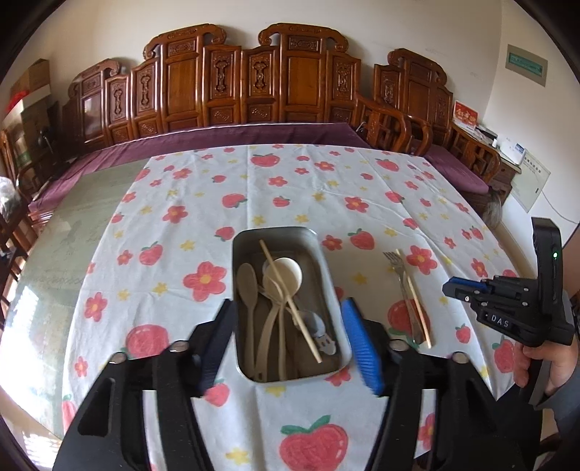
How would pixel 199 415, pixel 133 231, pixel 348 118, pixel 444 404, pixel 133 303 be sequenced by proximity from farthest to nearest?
pixel 348 118, pixel 133 231, pixel 133 303, pixel 199 415, pixel 444 404

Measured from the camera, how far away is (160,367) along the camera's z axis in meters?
0.065

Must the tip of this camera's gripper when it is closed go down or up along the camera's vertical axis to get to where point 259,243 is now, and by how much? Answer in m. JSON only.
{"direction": "up", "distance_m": 0.040}

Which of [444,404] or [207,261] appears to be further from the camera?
[207,261]

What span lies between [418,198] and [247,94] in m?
1.054

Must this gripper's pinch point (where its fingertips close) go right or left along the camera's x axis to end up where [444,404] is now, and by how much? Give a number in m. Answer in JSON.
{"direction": "right", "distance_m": 0.056}

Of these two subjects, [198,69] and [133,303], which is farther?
[198,69]

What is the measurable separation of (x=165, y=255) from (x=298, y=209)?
0.874 feet

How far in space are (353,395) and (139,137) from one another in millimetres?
1556

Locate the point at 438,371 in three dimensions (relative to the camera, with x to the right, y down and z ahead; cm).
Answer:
(5.8, 4.9, 6.2)

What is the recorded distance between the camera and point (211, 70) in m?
0.899

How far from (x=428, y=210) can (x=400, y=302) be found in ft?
1.004

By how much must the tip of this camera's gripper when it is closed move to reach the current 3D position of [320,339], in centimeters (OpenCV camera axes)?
(3.9, 8.0, 12.7)

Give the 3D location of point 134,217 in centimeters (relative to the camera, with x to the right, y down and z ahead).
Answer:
(-33.9, -6.4, 39.9)

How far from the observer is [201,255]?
13.69 inches

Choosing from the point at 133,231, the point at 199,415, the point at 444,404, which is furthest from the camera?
the point at 133,231

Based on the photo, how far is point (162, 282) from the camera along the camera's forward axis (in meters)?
0.306

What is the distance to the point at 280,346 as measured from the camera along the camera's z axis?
0.247 metres

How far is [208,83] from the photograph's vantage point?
3.095ft

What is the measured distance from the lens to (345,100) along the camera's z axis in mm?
1091

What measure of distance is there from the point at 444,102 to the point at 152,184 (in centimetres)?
183.3

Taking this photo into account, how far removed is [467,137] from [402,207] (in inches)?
50.44

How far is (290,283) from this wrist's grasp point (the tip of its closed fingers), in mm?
166

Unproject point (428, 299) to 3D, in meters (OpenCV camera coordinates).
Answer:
(0.233, 0.089, 0.315)

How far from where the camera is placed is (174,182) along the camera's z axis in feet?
1.596

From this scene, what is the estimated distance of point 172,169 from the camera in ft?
1.752

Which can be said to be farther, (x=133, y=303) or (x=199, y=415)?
(x=133, y=303)
